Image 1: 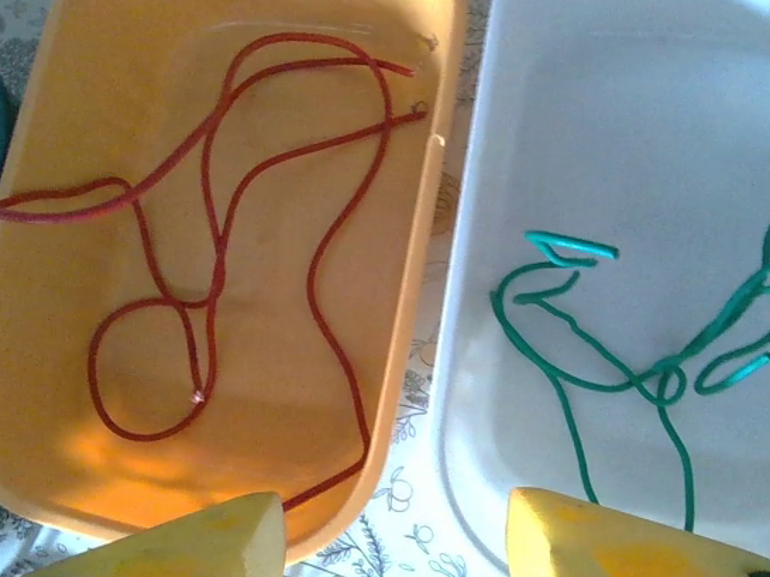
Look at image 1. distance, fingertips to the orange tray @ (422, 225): 11.1 cm.
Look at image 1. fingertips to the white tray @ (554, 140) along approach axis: 18.3 cm.
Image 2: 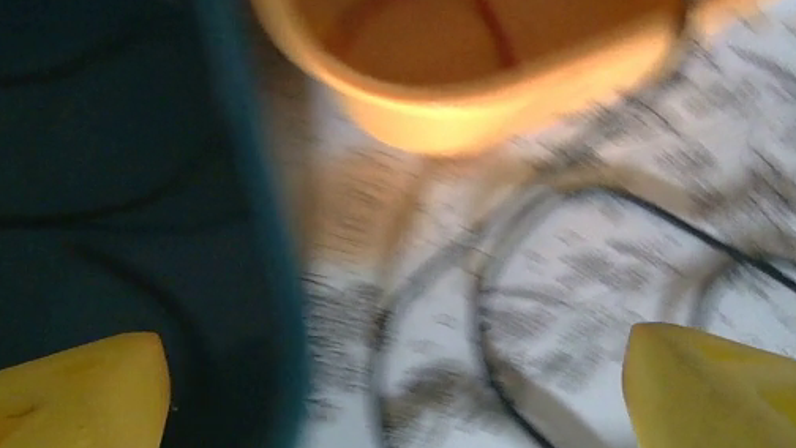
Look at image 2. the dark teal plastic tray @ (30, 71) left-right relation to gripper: Left.
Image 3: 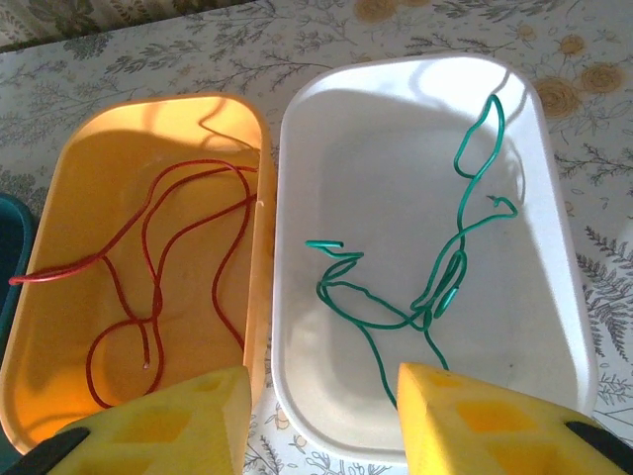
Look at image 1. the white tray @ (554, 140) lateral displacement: Right by 7.4 cm.
